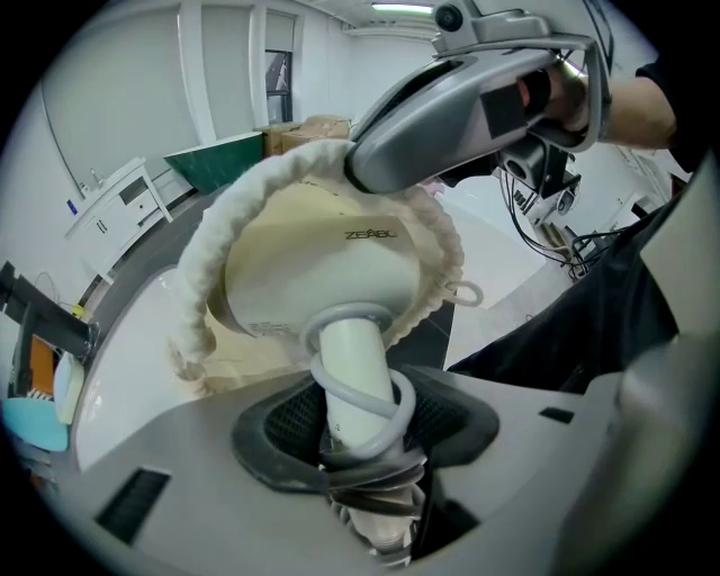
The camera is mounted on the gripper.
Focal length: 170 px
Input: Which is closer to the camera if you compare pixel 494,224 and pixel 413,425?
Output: pixel 413,425
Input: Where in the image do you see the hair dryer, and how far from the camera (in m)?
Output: 327,266, 0.08 m
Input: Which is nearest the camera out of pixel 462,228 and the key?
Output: not found
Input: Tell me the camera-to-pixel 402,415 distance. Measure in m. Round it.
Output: 0.06
